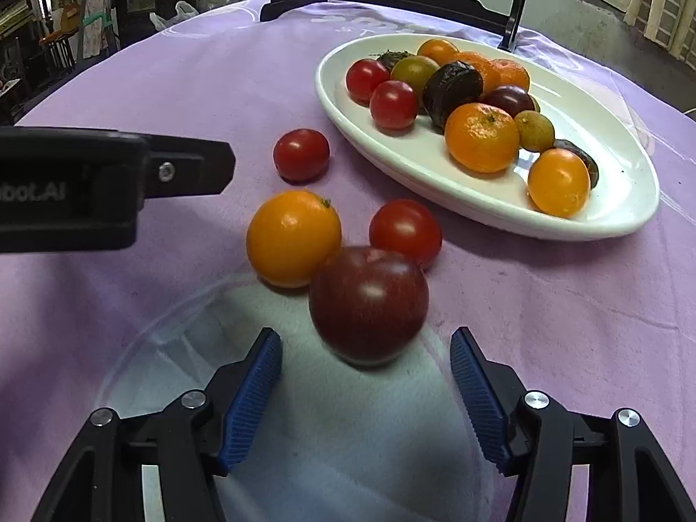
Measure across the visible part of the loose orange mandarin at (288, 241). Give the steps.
Actual size ≈ 3.9 cm
Edges: (258, 276), (325, 199)
Apparent size = √((325 − 258)² + (276 − 199)²) = 102 px
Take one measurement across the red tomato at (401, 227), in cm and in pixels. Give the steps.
Actual size ≈ 3.0 cm
Edges: (374, 215), (441, 246)
Apparent size = √((441 − 374)² + (246 − 215)²) = 74 px
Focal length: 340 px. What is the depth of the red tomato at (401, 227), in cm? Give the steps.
Distance = focal length × actual size ÷ apparent size = 340 × 3.0 ÷ 74 = 13.8 cm
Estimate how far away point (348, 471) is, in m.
0.096
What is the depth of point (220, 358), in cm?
11.7
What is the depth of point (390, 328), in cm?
10.1
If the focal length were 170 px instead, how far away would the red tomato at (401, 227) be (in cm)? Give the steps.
Distance = focal length × actual size ÷ apparent size = 170 × 3.0 ÷ 74 = 6.9 cm
